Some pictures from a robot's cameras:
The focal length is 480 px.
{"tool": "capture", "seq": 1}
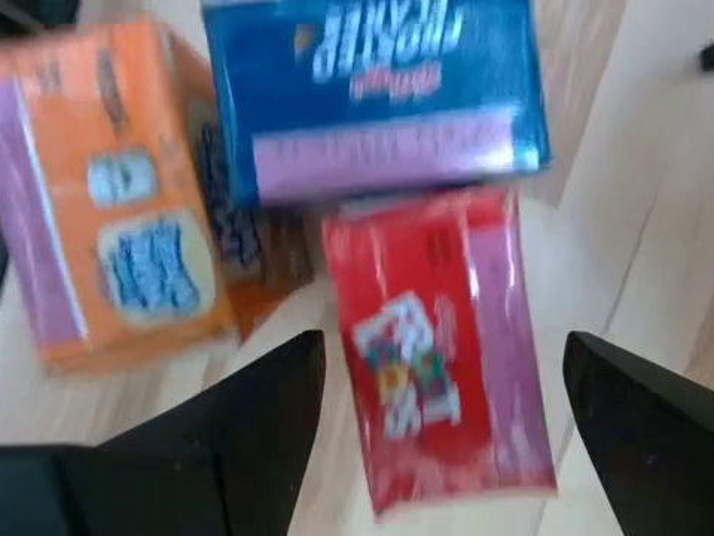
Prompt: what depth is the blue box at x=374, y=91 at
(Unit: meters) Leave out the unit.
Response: 0.096

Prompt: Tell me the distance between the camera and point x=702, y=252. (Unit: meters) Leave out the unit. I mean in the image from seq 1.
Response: 0.209

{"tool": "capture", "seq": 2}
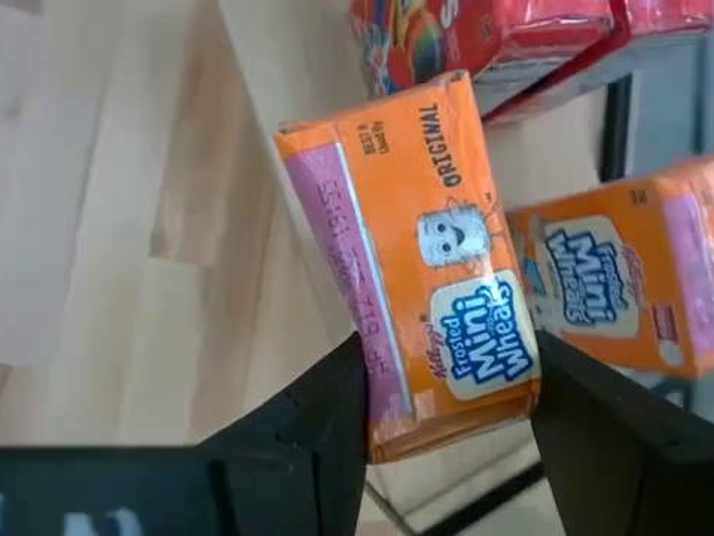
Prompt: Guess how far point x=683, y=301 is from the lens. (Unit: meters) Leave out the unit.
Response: 0.151

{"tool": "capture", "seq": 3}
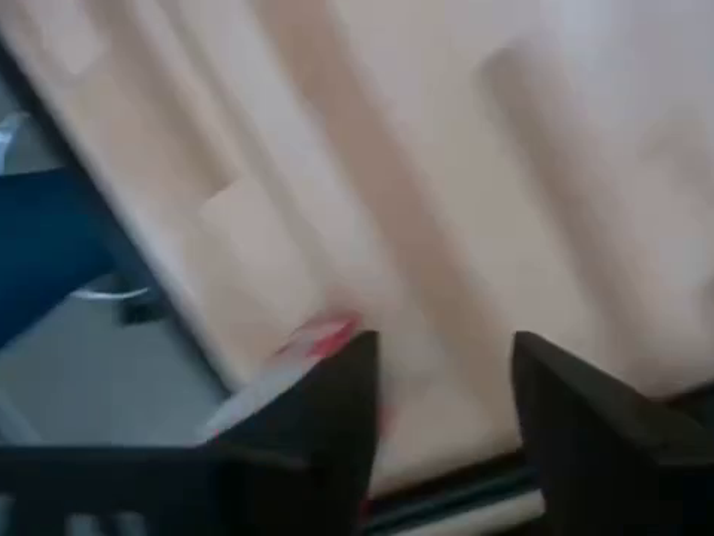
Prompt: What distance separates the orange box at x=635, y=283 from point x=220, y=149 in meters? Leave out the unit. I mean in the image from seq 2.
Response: 0.295

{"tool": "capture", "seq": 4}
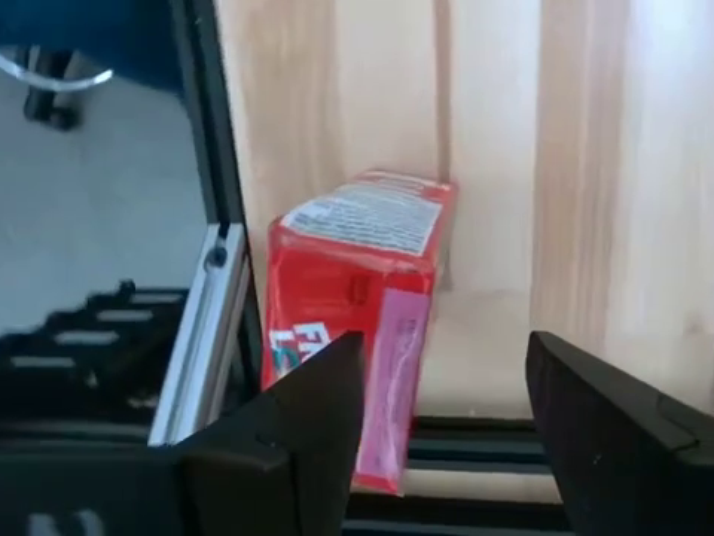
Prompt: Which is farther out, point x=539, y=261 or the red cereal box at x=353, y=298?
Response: point x=539, y=261

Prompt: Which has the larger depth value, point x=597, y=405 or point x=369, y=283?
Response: point x=369, y=283

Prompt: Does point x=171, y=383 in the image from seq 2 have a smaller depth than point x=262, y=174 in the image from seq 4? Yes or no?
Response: No

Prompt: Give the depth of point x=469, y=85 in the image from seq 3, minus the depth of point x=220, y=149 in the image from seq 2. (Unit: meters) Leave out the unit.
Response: -0.125

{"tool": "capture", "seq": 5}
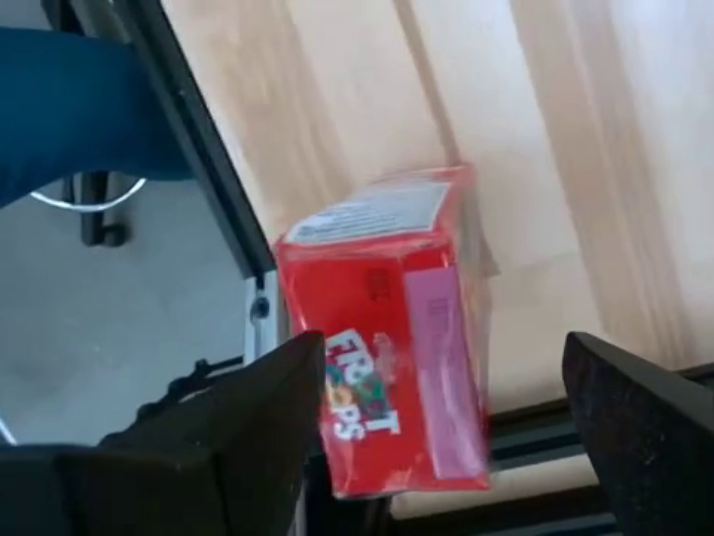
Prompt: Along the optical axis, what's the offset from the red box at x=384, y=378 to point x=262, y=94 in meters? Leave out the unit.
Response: 0.093

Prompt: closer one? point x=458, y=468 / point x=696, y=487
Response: point x=696, y=487

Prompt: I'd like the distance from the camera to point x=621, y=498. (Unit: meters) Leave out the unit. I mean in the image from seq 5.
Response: 0.079

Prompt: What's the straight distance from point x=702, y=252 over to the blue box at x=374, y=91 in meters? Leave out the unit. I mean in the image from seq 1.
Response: 0.196

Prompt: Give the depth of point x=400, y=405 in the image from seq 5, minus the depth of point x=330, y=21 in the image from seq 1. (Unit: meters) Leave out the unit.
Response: 0.020

